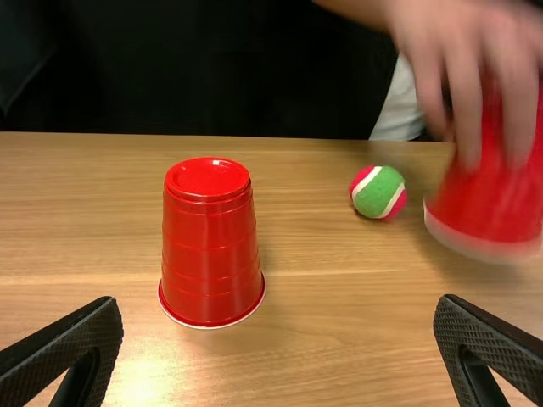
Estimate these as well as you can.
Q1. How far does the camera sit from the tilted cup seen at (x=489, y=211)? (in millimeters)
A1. about 260 millimeters

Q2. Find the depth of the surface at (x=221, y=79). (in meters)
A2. about 0.588 meters

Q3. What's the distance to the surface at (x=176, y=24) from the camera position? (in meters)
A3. about 0.540 meters

